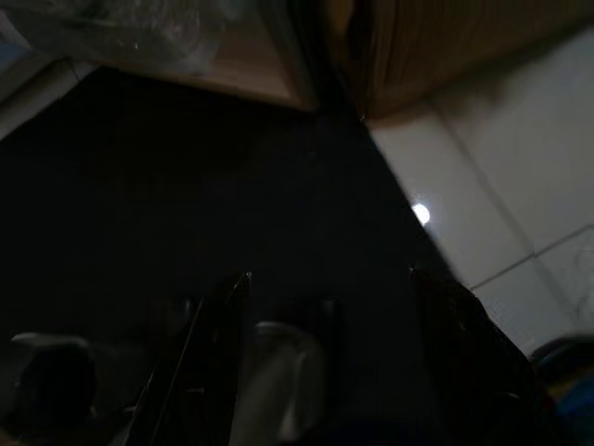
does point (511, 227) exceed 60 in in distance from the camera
No

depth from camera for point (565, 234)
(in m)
0.580 m

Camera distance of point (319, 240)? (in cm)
64.5 cm

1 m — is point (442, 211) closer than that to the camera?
Yes

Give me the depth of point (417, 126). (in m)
0.636 m

